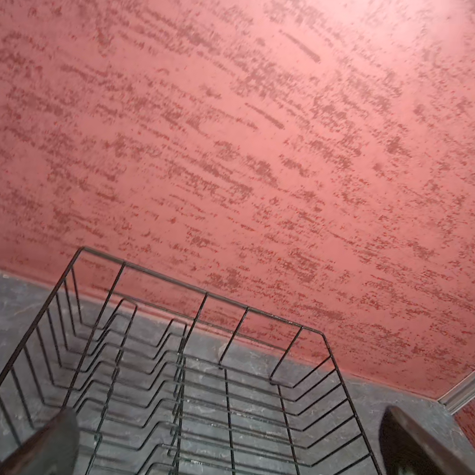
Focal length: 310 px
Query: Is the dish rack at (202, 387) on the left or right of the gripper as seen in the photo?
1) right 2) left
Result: 2)
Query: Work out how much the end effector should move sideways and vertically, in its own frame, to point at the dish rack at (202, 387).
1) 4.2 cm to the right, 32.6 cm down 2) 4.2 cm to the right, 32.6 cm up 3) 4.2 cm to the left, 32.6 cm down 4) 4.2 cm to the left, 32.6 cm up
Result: 3)
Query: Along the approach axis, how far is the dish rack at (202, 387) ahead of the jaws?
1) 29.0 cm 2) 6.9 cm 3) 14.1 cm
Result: 1)
